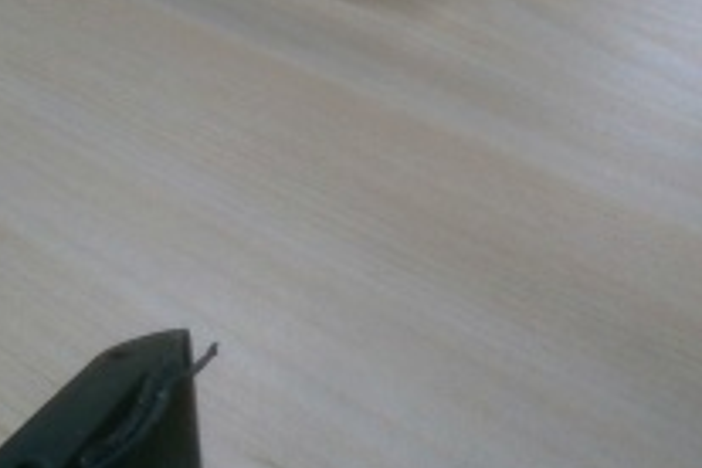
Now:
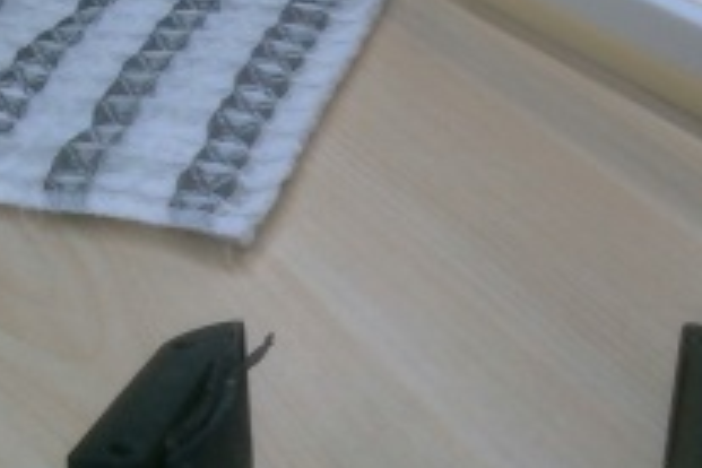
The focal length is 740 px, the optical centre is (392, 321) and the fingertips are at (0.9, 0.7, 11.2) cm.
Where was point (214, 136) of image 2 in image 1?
out of view
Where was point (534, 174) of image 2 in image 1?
[114, 29]
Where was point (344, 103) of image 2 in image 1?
out of view
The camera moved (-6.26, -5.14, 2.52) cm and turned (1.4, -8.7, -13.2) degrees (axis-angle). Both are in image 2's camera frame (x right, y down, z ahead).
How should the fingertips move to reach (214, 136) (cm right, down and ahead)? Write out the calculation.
In image 1: out of view, so can't triangulate
Depth by eye: about 19.9 cm
Right of the camera = (x - centre x) * depth / focal length = (214 - 392) * 19.9 / 740 = -4.8 cm
Down from the camera = (y - centre y) * depth / focal length = (136 - 321) * 19.9 / 740 = -5.0 cm
From the fingertips = (right, down, depth) - fingertips = (-4.8, -5.0, 19.9) - (0.9, 0.7, 11.2) = (-5.7, -5.7, 8.7) cm
Is that point where the fingertips would close? no
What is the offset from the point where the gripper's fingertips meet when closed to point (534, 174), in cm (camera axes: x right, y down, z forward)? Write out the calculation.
In image 1: (114, 29)
Lens distortion: small
Without the rotation = (114, 29) rotated by (-1.4, 8.7, 13.2) degrees = (305, 19)
Shift in x = 305 - 534 = -229 px
Pixels from centre = 305 - 392 = -87 px
Depth = (focal length * move right - pixels from centre * move ahead) / shift = (740 * (-6.26) - (-87) * 2.52) / (-229) = (-4632.4 - (-219.24)) / (-229) = -4413.16 / (-229) = 19.3 cm
Right of the camera = (x - centre x) * depth / focal length = (534 - 392) * 19.3 / 740 = 3.7 cm
Down from the camera = (y - centre y) * depth / focal length = (174 - 321) * 19.3 / 740 = -3.8 cm
From the fingertips = (right, down, depth) - fingertips = (3.7, -3.8, 19.3) - (0.9, 0.7, 11.2) = (2.8, -4.5, 8.1) cm
Is that point where the fingertips would close? no
